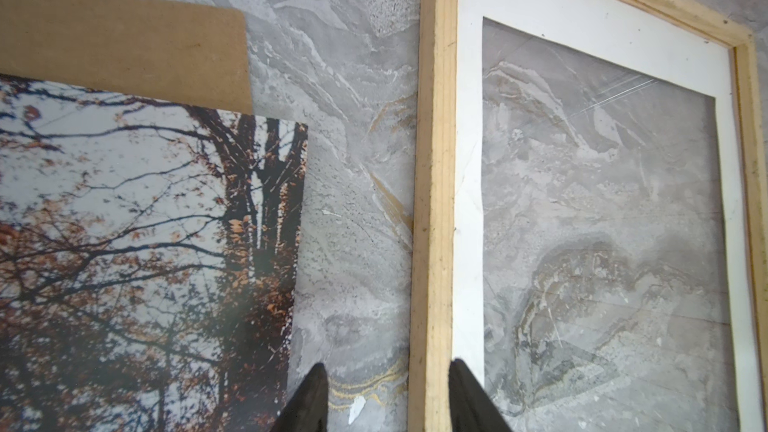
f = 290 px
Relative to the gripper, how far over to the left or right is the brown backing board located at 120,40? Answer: Left 0.113 metres.
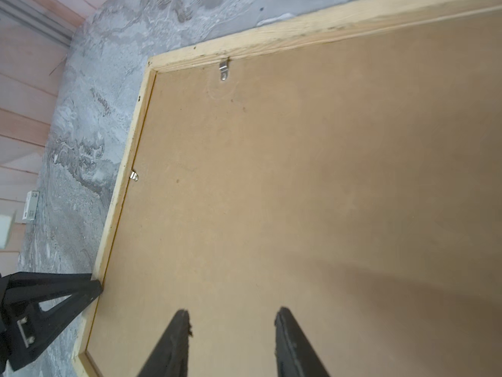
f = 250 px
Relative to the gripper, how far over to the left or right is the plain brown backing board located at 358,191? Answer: Right 0.069 metres.
